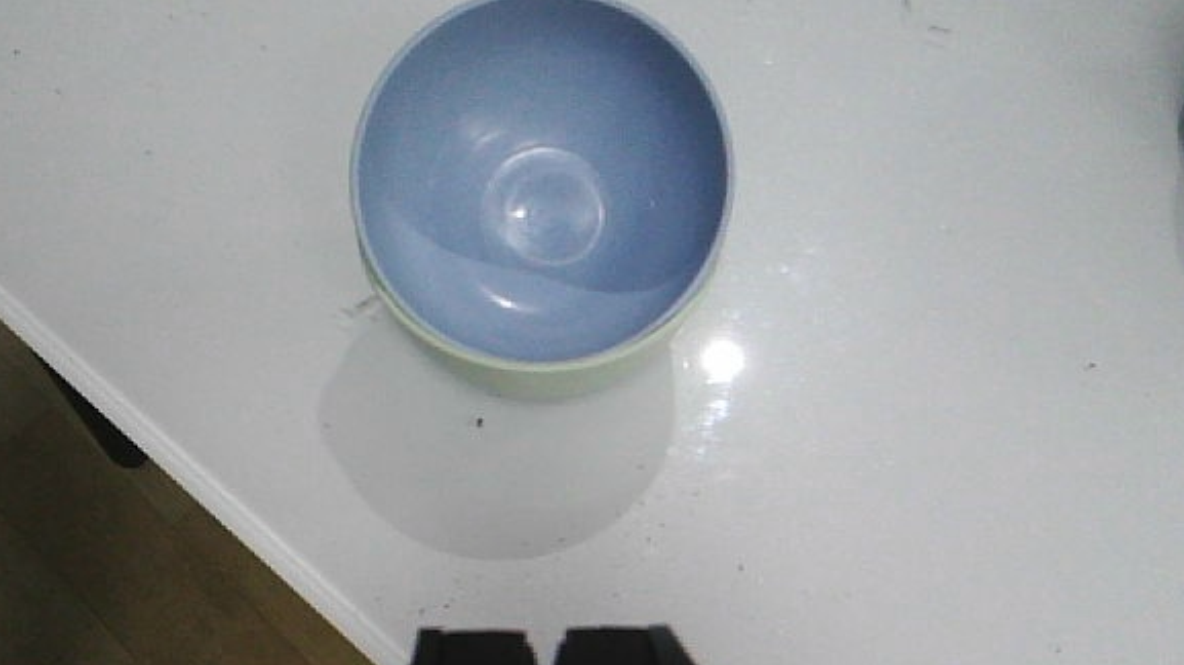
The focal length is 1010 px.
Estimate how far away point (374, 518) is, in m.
0.376
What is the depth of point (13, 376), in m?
1.236
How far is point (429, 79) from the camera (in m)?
0.367
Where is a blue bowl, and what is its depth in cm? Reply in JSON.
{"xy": [540, 159], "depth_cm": 40.6}
